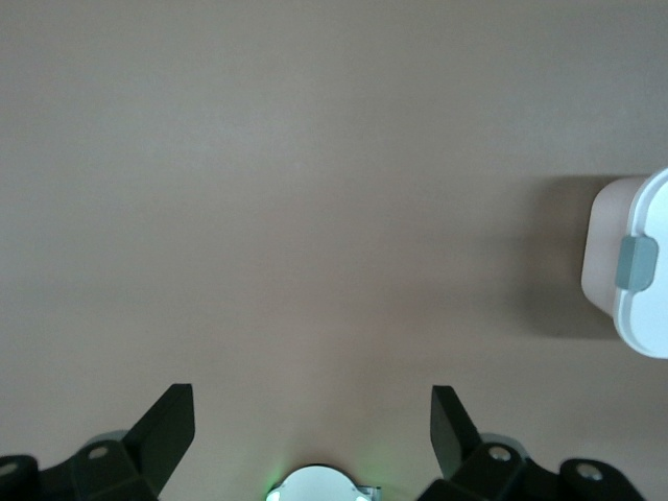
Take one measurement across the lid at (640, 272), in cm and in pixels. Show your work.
Physical size ≈ 20.4 cm
Opposite edges: (640, 187), (640, 353)
Apparent size = 353 − 187 = 166 px
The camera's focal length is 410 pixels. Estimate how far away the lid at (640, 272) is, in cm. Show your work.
Distance from the camera = focal length × physical size / apparent size = 410 × 20.4 / 166 = 50.4 cm
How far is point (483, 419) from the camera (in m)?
0.686
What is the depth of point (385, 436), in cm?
70.2
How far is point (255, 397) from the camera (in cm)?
70.0
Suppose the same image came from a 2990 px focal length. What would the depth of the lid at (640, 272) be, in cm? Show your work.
Distance from the camera = focal length × physical size / apparent size = 2990 × 20.4 / 166 = 367.4 cm
